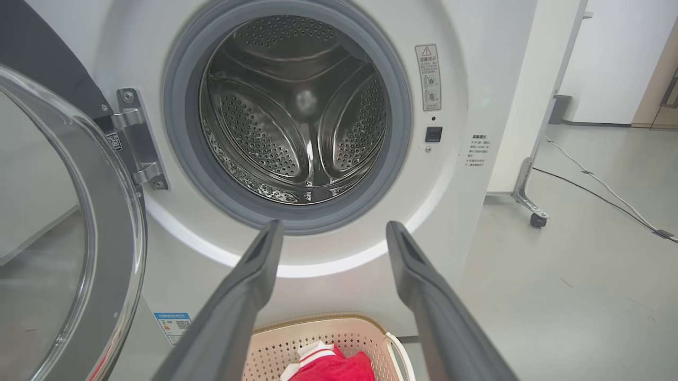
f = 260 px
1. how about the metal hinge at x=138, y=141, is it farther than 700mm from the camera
no
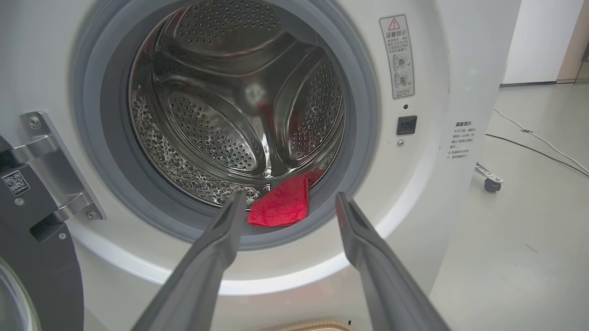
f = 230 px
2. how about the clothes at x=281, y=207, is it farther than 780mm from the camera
no
